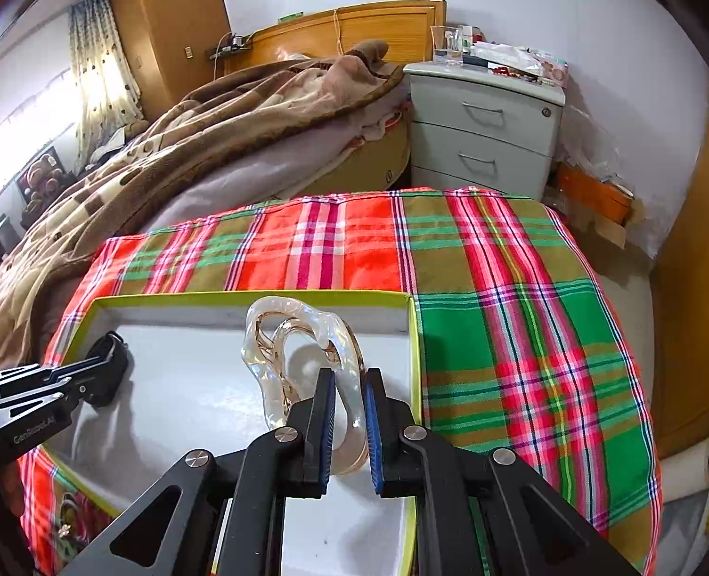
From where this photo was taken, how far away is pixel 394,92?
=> 63.9 centimetres from the camera.
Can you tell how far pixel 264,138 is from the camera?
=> Its depth is about 45.6 centimetres.
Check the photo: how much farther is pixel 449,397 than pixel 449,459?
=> Just about 8.5 centimetres.
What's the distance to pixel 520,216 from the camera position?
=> 23.6 centimetres from the camera.
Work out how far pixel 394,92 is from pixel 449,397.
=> approx 76.4 centimetres
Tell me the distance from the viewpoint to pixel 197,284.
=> Its depth is about 21.8 centimetres.
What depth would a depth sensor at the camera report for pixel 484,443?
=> I'd estimate 12.3 centimetres.
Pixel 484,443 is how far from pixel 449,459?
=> About 8.6 centimetres, straight-line.
